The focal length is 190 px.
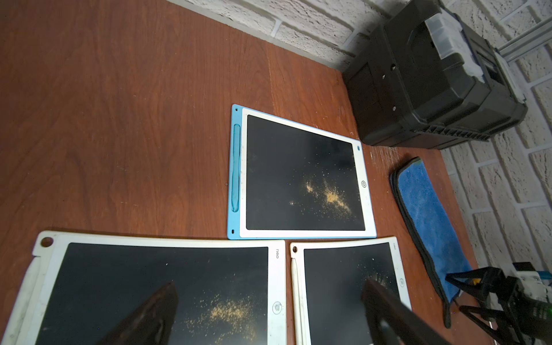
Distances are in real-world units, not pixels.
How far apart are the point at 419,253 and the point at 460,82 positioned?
0.31m

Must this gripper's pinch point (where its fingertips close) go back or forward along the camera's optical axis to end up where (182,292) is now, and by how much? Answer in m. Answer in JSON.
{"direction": "forward", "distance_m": 0.113}

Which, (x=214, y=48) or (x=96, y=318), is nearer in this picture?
(x=96, y=318)

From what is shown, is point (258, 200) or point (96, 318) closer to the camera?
point (96, 318)

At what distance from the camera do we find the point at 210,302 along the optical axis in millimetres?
218

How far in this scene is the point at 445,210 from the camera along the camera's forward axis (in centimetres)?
50.7

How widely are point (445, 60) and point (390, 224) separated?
27.5 cm

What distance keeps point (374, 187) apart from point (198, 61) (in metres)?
0.39

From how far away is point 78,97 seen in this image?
21.7 centimetres

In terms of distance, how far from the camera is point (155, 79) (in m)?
0.26

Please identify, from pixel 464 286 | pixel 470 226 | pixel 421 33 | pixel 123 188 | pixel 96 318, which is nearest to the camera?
pixel 96 318

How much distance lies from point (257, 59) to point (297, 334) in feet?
1.35

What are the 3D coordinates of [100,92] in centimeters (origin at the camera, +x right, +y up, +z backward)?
(-20.1, 9.4, -22.8)

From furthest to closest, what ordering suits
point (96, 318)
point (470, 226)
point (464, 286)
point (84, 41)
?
point (470, 226) > point (464, 286) > point (84, 41) > point (96, 318)

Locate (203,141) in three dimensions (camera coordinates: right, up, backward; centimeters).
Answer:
(-9.4, 4.7, -26.7)

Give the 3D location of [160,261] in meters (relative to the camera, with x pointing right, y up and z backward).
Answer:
(-0.118, -0.084, -0.207)

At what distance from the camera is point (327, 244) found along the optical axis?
30.6 centimetres

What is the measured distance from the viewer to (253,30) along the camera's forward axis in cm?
39.5

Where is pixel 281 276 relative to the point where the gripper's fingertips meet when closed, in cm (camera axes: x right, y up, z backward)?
(1.3, -7.4, -16.6)

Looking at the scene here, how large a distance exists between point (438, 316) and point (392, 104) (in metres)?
0.40

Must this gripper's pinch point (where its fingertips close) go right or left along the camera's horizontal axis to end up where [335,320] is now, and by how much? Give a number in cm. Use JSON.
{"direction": "right", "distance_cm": 9.2}

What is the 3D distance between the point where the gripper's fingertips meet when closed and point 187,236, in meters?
0.17

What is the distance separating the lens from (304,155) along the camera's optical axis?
0.34 m

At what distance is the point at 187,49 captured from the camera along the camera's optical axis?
297 millimetres

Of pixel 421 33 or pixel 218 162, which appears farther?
pixel 421 33

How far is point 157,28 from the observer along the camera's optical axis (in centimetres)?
28.4

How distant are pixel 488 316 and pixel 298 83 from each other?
0.58 metres
